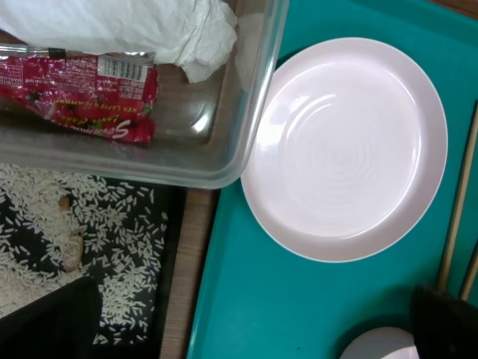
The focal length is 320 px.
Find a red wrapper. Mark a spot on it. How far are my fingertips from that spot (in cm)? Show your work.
Where the fingertips would meet: at (253, 295), depth ≈ 9.5 cm
Red wrapper: at (89, 91), depth ≈ 22.4 cm
Ahead = object depth - fingertip depth = 22.4 - 9.5 = 12.9 cm
Right of the fingertips ≈ -11.6 cm
Down from the fingertips ≈ -9.6 cm
Total distance = √(ahead² + right² + down²) = √(12.9² + (-11.6)² + (-9.6)²) = 19.8 cm
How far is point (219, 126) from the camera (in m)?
0.265
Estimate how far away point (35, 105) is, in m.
0.210
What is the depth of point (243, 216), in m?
0.281
